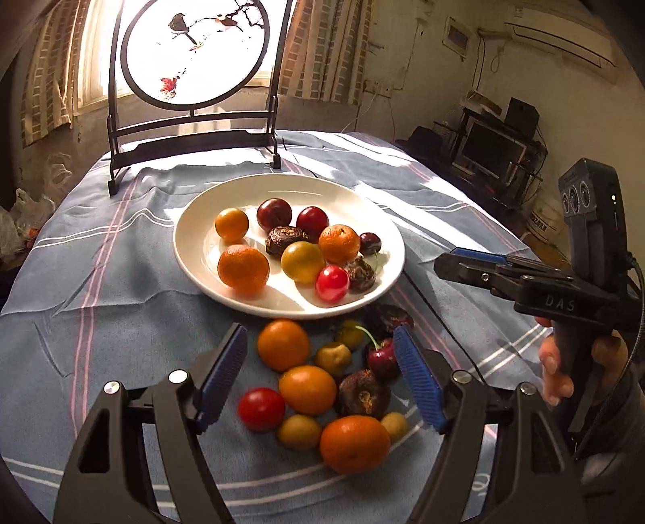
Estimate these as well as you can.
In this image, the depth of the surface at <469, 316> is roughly 9.2 inches.
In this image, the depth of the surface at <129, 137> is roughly 30.5 inches.
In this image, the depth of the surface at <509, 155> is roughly 40.8 inches.
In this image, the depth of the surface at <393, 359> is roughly 6.0 inches.
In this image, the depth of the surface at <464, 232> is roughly 15.8 inches.
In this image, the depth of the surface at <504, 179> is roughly 41.8 inches.
